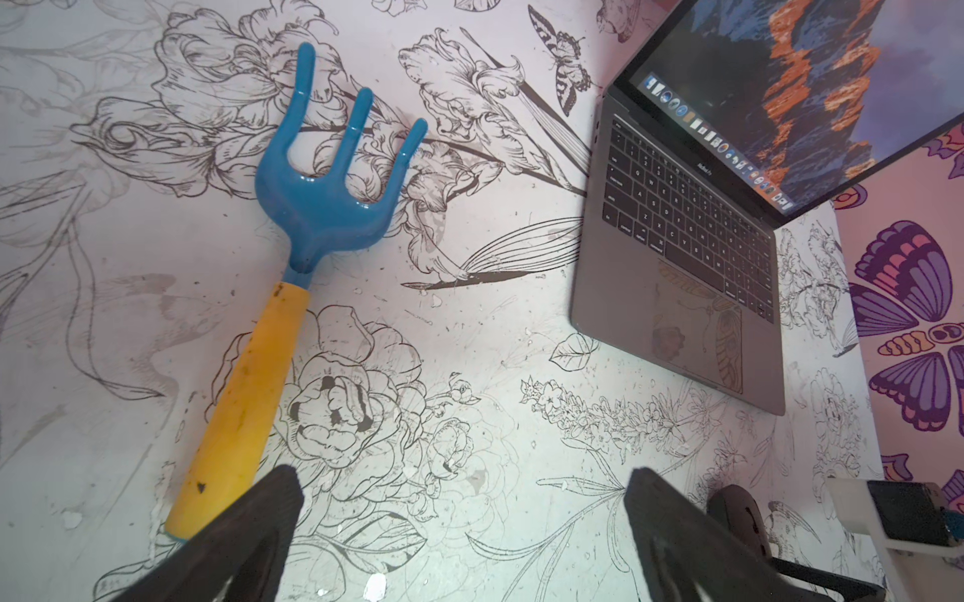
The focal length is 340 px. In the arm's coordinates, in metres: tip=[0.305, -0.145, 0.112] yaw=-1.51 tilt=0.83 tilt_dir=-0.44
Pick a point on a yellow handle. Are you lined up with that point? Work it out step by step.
Yellow handle: at (222, 471)
Going straight down, the gripper lands at: (378, 435)
Offset right in the picture ≈ -0.066 m
Offset up in the picture ≈ -0.005 m
Picture right, in the arm's axes = (cos(yaw), sin(yaw)) = (cos(-1.51), sin(-1.51)) = (0.061, -0.998)
Picture up, in the arm's axes = (-sin(yaw), cos(yaw)) = (0.998, 0.061)
Move = offset right × picture right + offset up × picture up = -0.066 × (0.061, -0.998) + (-0.005) × (0.998, 0.061) = (-0.009, 0.066) m
Target = tip + move = (0.305, -0.145) + (-0.009, 0.066) = (0.296, -0.079) m
Length of the move = √((-0.009)² + 0.066²) = 0.067 m
Lined up (within 0.02 m)? 0.067 ≥ 0.02, so no
